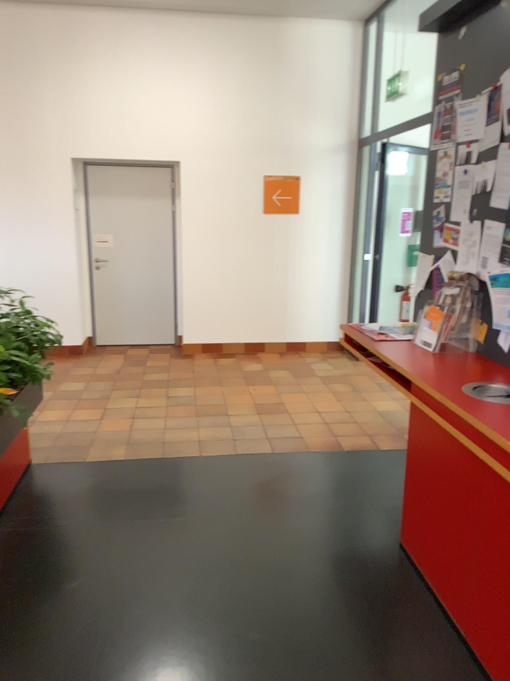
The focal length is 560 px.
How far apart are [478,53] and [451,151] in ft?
1.61

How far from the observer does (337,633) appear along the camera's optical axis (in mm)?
2188

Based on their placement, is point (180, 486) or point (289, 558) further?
point (180, 486)

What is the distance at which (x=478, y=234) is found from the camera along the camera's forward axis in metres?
2.95

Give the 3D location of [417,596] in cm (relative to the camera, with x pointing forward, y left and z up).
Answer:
(240, -69, -112)

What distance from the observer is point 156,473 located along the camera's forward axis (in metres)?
3.46

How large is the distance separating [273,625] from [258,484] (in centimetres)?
116

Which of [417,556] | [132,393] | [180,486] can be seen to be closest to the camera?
[417,556]

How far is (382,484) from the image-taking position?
3.36 metres

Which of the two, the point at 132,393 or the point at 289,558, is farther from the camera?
the point at 132,393

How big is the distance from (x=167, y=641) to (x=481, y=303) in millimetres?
2133

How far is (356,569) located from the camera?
2.57 metres

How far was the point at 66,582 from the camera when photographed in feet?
8.00

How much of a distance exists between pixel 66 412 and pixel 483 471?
3.33 m

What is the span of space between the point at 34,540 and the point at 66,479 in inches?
24.9

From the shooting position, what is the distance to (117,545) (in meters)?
2.71

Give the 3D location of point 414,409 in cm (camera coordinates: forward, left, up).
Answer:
(261, -74, -35)

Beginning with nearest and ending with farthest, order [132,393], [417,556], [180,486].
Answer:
[417,556]
[180,486]
[132,393]

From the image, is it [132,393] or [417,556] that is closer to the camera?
[417,556]

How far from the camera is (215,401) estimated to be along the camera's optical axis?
15.6 feet

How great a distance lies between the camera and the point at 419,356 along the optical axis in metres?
2.85

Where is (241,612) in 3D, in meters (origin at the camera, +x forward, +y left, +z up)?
(2.28, 0.05, -1.13)

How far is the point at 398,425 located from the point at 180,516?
2.05 m
